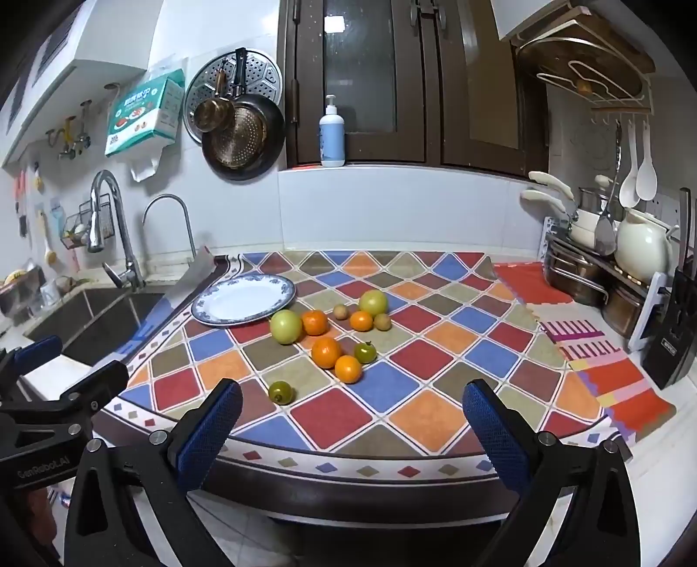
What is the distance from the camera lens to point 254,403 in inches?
11.39

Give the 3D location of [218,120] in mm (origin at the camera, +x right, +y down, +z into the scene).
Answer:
(-302, -407, 449)

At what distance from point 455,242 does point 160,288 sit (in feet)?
2.739

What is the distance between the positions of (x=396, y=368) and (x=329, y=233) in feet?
1.396

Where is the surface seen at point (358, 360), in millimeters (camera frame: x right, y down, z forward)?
(8, 78, 347)

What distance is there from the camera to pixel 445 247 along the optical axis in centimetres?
65.8

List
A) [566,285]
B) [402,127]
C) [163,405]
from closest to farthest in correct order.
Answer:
[163,405], [566,285], [402,127]

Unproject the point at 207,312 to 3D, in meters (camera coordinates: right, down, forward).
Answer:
(-0.283, 0.023, 0.470)

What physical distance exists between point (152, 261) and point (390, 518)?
932 millimetres

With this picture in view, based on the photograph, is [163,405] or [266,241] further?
[266,241]

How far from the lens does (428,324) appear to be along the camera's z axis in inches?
17.19

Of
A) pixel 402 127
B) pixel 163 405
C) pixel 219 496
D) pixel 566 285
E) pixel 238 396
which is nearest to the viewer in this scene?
pixel 238 396

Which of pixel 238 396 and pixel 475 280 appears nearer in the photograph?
pixel 238 396

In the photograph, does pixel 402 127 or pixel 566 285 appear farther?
pixel 402 127

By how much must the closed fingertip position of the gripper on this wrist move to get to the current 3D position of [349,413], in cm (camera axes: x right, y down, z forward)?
(-0.5, 8.9, 15.2)

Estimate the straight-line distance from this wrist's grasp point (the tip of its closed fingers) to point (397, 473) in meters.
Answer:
0.152

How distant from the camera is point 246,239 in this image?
0.674 m

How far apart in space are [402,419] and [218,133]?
687 millimetres

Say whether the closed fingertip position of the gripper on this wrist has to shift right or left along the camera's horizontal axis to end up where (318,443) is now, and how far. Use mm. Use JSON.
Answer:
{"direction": "left", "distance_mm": 36}

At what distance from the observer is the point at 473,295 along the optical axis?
52.7 cm

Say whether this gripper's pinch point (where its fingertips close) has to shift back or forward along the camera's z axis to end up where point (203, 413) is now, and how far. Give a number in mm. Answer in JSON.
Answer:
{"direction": "back", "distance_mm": 53}

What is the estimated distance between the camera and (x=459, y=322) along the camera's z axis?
437 mm

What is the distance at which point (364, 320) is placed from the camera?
413 millimetres

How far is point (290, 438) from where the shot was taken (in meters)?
0.248

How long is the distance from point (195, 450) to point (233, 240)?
70.5 cm

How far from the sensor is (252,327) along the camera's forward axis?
0.436 metres

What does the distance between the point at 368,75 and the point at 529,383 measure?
0.767 metres
